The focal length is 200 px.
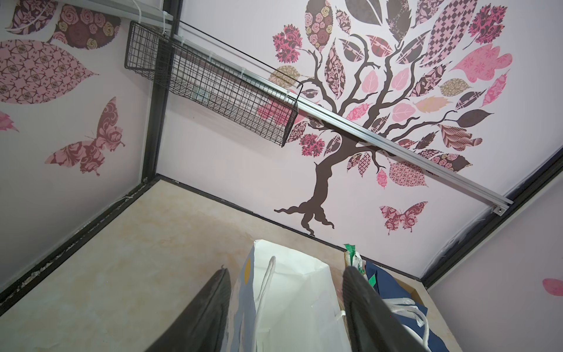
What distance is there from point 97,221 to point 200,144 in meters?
0.325

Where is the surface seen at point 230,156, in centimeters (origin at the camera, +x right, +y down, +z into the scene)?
(-18.2, -4.2, 67.7)

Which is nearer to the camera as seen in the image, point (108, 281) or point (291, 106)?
point (108, 281)

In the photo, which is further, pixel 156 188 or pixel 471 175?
pixel 471 175

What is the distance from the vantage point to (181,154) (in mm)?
677

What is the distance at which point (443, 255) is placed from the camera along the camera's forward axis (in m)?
0.856

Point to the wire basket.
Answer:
(213,82)

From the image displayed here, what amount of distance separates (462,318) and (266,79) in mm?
1062

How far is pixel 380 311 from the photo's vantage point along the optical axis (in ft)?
0.220

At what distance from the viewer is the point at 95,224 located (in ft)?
1.641

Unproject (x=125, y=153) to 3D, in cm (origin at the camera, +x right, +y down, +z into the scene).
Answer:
(-44.7, -4.0, 55.4)

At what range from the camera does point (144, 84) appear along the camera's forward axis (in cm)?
52.2

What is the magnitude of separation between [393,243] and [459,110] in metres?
0.531

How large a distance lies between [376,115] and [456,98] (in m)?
0.230

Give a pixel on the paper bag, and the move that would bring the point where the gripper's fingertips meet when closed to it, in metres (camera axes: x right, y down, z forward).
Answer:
(292, 292), offset (0.015, 0.141, 0.229)

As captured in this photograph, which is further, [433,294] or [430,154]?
[433,294]

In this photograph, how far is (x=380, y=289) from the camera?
589 mm

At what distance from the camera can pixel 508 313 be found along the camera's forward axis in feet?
2.060

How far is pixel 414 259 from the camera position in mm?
879
